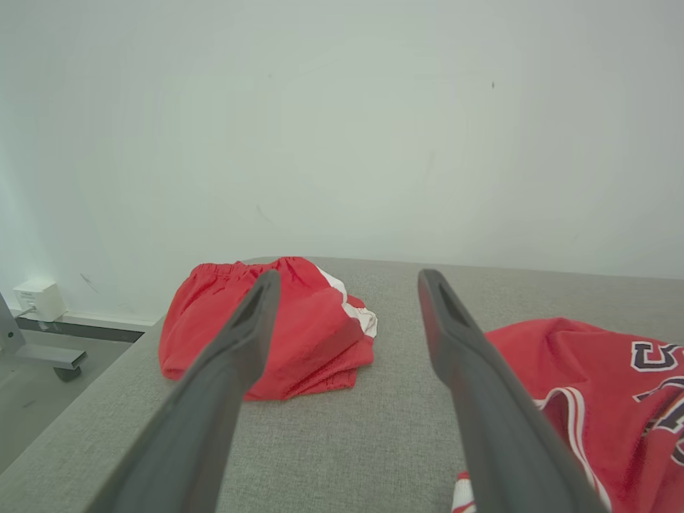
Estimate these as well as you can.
1. Does the point at column 241, row 367 appear deeper in the image than the point at column 488, row 27? Write 1 for yes and 0 for no.
0
2. By what amount is the point at column 152, row 266 deeper than the point at column 87, row 103? Round it.
The camera's distance to the point at column 152, row 266 is greater than its distance to the point at column 87, row 103 by 11 cm.
3. From where this photo was taken, how far away is the point at column 652, row 287? Round it.
The distance between the lens and the point at column 652, row 287 is 42 cm.
4. What's the distance to the point at column 580, row 313 from the camera position? Round it.
The point at column 580, row 313 has a depth from the camera of 36 cm.
5. Taking depth into account, what's the distance between the point at column 87, row 103 and the point at column 241, row 367? Round it.
The segment joining the point at column 87, row 103 and the point at column 241, row 367 has a length of 80 cm.
